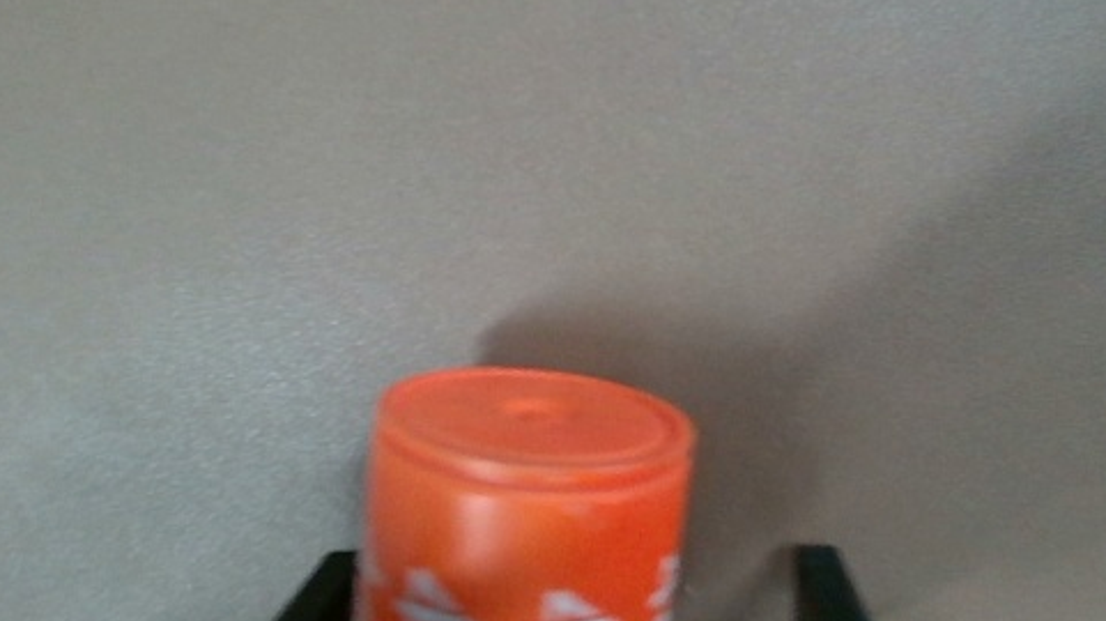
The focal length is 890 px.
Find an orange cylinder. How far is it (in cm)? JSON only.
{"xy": [520, 557], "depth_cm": 10.2}
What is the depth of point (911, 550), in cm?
15.0
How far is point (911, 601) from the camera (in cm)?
15.1
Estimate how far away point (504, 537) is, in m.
0.101
